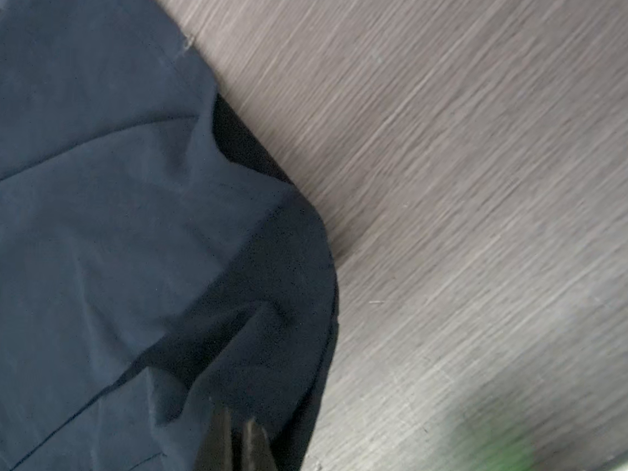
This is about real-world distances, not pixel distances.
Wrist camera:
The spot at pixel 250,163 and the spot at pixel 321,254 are 0.063 meters apart.
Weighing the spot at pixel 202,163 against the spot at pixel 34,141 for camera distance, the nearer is the spot at pixel 202,163.
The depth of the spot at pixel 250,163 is 0.206 meters.
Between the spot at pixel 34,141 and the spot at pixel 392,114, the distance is 0.262 meters.
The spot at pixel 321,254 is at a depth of 0.193 meters.
